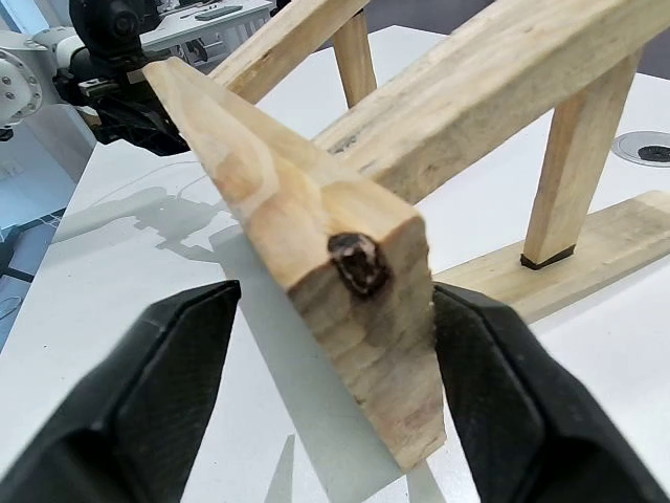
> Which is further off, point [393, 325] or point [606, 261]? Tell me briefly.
Point [606, 261], it's more distant.
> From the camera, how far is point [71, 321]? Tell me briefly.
I'd estimate 25.8 centimeters.
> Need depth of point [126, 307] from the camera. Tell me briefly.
26.1 centimeters.
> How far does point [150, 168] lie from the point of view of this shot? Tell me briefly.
47.5 centimeters.
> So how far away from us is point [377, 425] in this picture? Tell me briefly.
Depth: 10.4 centimeters.
